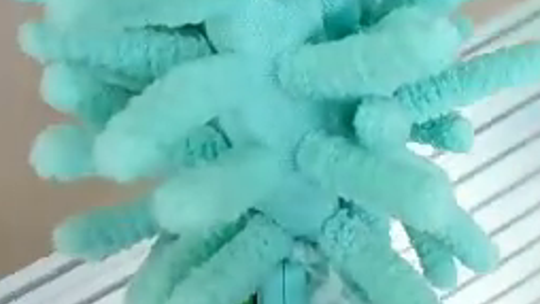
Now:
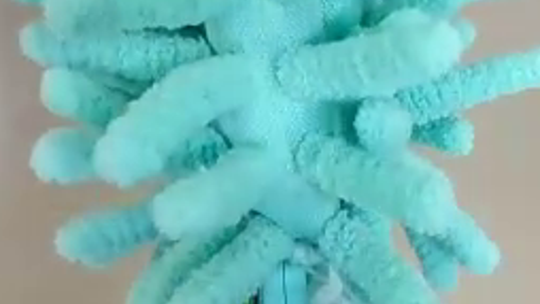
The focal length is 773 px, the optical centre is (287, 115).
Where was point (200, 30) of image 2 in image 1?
moved
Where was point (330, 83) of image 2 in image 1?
moved
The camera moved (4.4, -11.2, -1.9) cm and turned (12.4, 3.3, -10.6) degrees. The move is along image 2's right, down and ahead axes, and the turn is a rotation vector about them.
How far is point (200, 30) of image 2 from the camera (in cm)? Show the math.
Same point in image 1: it moved, so can't triangulate
Depth by eye ~ 10.6 cm
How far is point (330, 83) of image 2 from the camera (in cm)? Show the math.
Same point in image 1: it moved, so can't triangulate
Depth by eye ~ 10.5 cm
